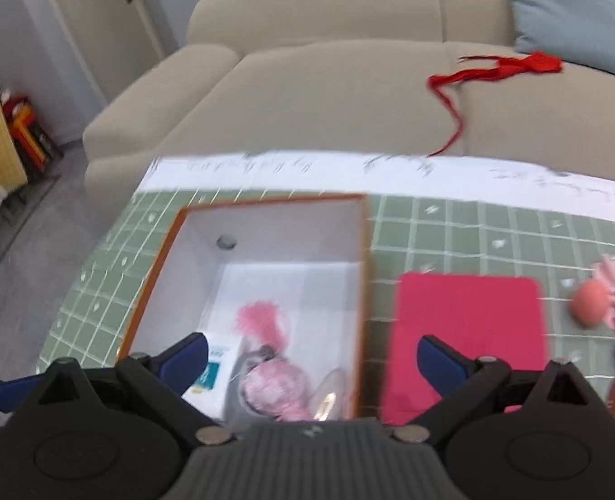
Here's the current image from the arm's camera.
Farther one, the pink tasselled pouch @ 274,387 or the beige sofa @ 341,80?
That would be the beige sofa.
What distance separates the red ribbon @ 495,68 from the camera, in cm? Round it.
62 cm, roughly.
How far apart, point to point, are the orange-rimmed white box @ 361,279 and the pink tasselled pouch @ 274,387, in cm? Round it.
approx 13 cm
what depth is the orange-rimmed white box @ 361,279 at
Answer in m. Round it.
About 0.28 m from the camera.
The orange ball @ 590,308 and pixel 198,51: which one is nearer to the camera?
The orange ball @ 590,308, by the look of it.
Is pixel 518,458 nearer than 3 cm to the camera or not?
no
